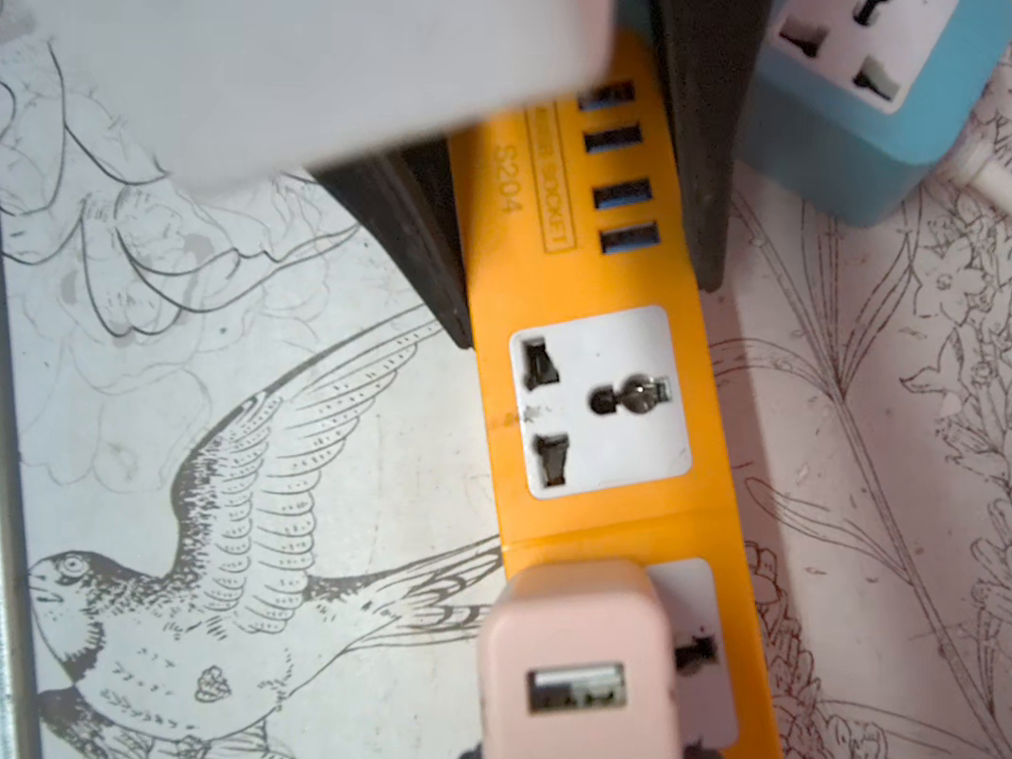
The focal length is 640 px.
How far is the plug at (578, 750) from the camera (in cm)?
8.4
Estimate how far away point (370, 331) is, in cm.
16.8
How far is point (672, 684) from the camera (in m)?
0.086
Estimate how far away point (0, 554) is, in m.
0.161
